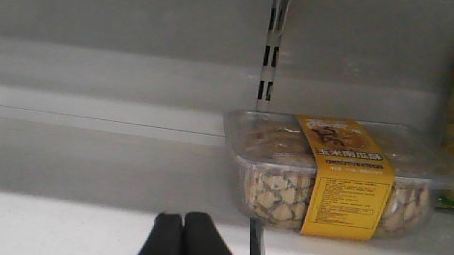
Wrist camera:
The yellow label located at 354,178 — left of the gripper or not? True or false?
false
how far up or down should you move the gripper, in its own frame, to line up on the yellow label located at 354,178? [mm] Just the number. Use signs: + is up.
-138
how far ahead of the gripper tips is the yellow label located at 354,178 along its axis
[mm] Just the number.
304
